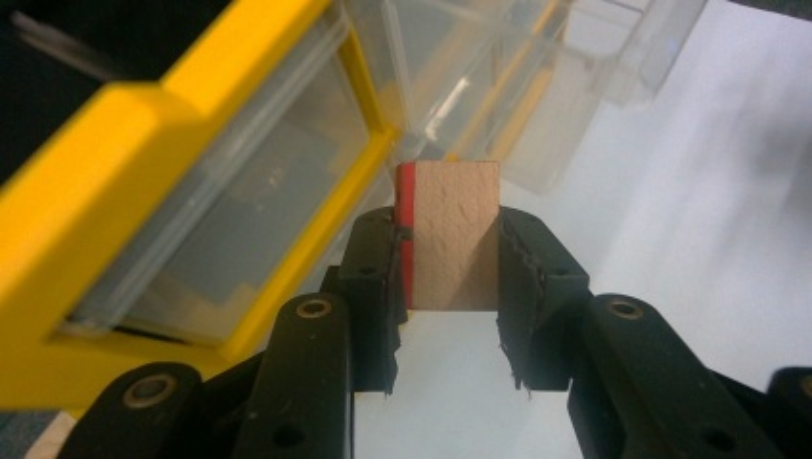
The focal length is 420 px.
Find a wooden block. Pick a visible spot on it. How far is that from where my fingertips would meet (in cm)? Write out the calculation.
Where the fingertips would meet: at (441, 257), depth ≈ 11.4 cm
Wooden block: at (454, 199), depth ≈ 8.6 cm
Forward = object depth - fingertip depth = 8.6 - 11.4 = -2.8 cm
Right of the fingertips ≈ 0.0 cm
Down from the fingertips ≈ -1.4 cm
Distance = √(forward² + right² + down²) = √((-2.8)² + 0.0² + (-1.4)²) = 3.1 cm
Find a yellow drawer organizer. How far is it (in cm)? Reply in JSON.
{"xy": [179, 205], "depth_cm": 11.4}
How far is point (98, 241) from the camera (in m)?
0.096
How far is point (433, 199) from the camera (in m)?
0.086
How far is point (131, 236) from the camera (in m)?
0.105
